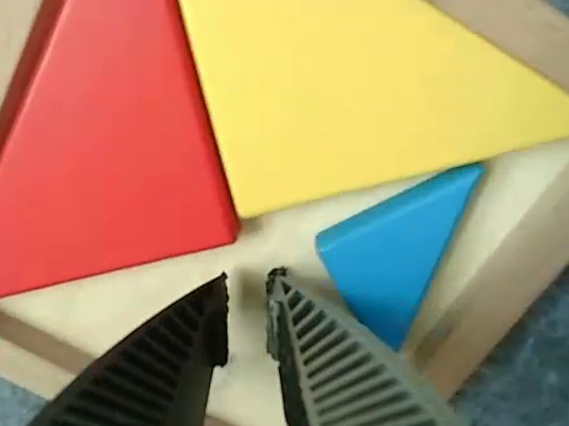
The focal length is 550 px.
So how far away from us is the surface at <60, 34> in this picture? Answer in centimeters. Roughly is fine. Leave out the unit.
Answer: 10
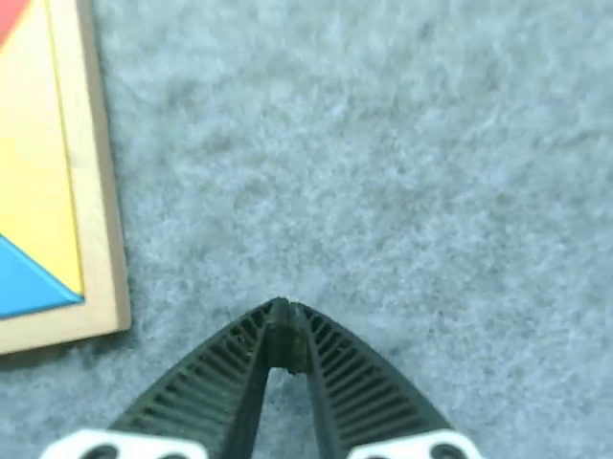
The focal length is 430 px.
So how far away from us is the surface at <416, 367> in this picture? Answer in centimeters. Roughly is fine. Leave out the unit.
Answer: 12
